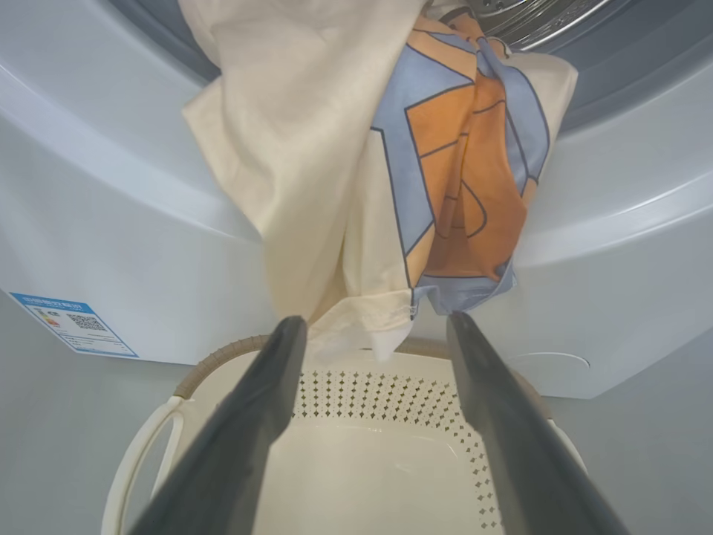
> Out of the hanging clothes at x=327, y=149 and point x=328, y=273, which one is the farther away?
point x=328, y=273
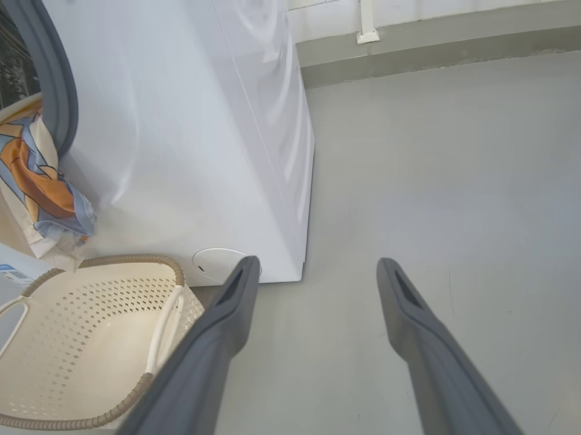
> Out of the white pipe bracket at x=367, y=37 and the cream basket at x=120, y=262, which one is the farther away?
the white pipe bracket
